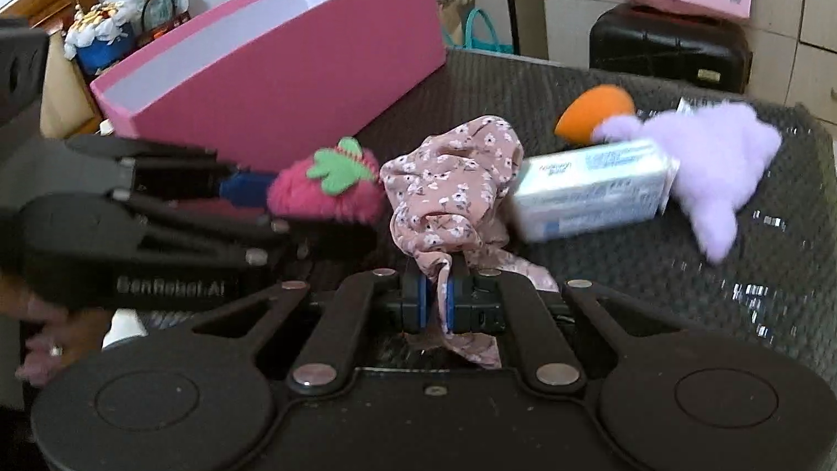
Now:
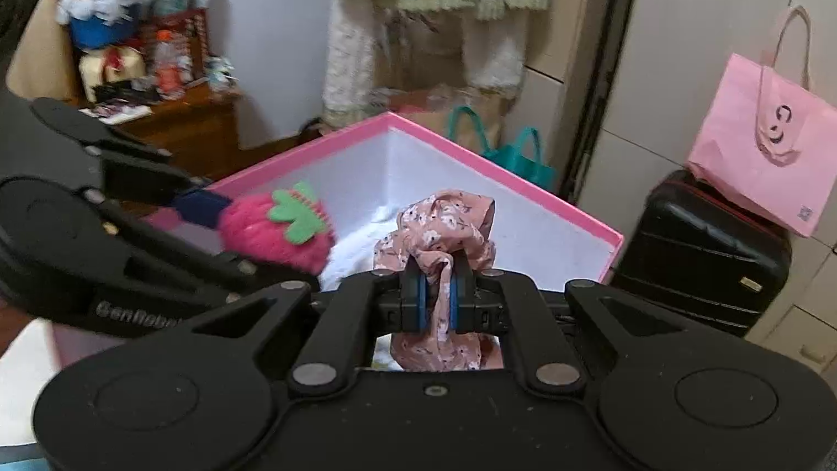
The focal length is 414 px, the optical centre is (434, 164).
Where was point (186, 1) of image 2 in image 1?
[170, 10]
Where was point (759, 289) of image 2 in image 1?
[718, 77]
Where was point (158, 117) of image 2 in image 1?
hidden
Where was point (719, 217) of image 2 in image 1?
[657, 25]
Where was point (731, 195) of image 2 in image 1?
[662, 4]
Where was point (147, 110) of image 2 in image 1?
hidden
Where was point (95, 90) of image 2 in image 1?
hidden
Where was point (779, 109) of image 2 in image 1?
out of view
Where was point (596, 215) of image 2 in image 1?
hidden
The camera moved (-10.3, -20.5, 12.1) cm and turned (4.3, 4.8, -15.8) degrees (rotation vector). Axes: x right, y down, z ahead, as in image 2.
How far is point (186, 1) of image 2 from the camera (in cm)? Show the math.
Match in image 1: (170, 10)
Lens distortion: too large to triangulate
Depth by eye ≈ 94.7 cm
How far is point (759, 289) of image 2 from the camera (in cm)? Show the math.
Match in image 1: (718, 77)
Lens distortion: too large to triangulate
Depth by eye ≈ 57.6 cm
